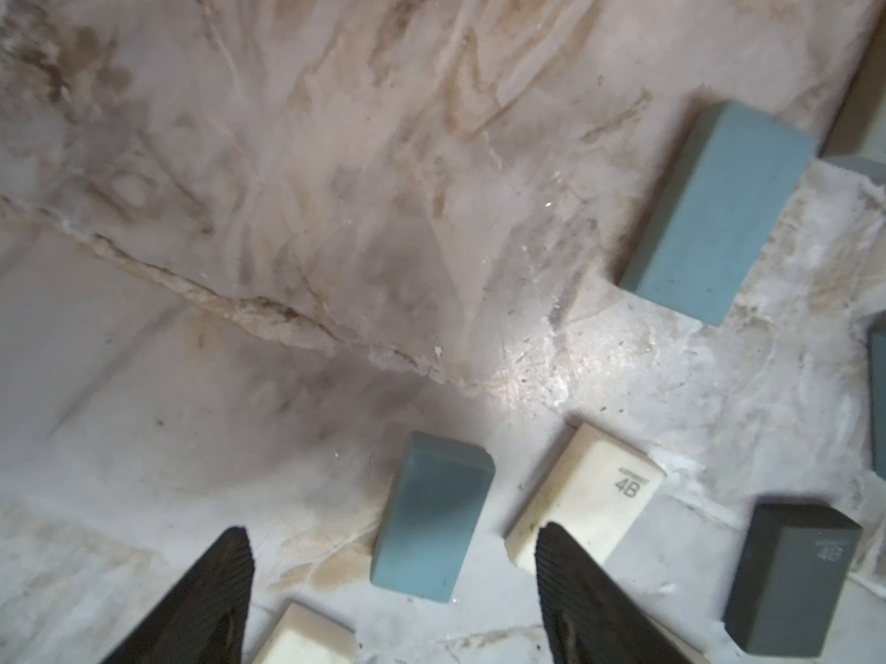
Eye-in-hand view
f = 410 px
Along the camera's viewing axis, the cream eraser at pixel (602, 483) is 4.4 inches out.
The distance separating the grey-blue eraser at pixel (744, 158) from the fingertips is 4.5 inches.
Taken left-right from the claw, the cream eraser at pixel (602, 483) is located 2.2 inches right.
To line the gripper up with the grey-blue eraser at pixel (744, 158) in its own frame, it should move 3.1 inches right and 3.0 inches up.
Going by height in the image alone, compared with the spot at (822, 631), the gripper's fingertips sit higher.
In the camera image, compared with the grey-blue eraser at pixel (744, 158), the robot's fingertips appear lower.
